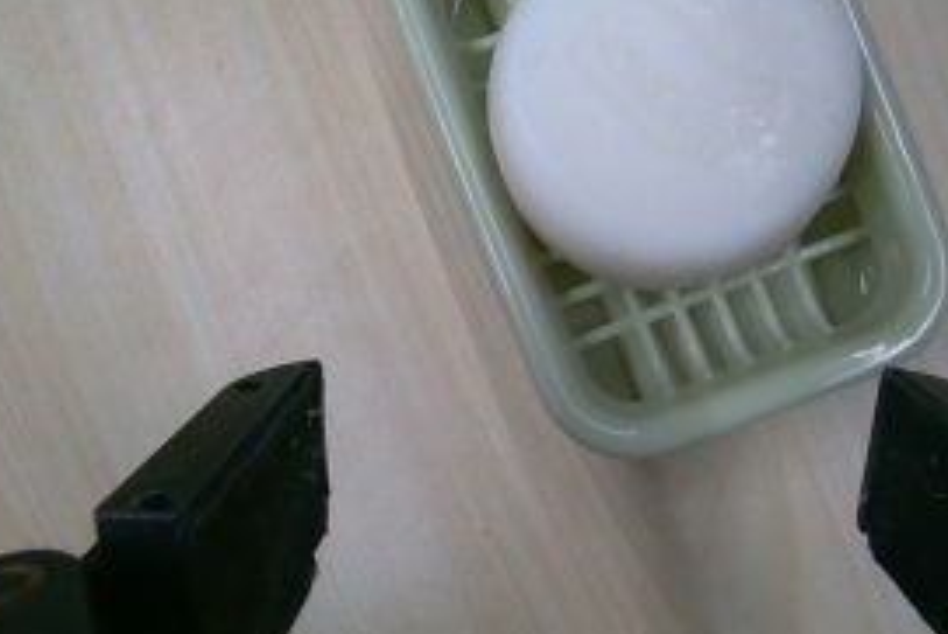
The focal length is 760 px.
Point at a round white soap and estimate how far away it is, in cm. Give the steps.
Location: (676, 64)
Opposite edges: (491, 108), (858, 108)
Span in the image = 858 - 491 = 367 px
Actual span ≈ 6.1 cm
Distance from the camera = focal length × actual span / span in the image = 760 × 6.1 / 367 = 12.6 cm
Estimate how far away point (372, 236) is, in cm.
18.4
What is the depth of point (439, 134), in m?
0.151
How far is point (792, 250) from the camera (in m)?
0.161
